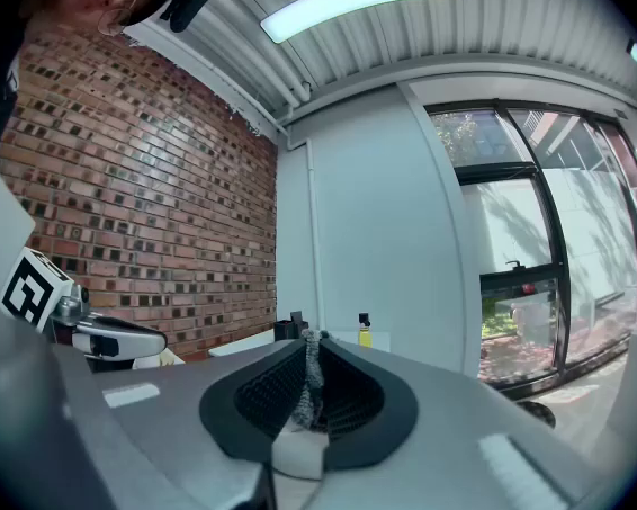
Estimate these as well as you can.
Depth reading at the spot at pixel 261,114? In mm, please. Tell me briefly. It's about 1291 mm away.
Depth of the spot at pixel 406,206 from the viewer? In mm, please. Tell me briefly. Somewhere near 930 mm.
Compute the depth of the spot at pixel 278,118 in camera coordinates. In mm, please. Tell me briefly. About 1362 mm from the camera.
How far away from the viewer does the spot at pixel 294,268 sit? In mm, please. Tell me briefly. Depth: 1237 mm.
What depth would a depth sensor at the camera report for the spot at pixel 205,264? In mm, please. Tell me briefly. About 805 mm from the camera.
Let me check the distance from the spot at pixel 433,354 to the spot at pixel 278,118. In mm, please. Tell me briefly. My estimate is 2208 mm.
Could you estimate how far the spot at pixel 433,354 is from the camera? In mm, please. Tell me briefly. Looks like 746 mm.
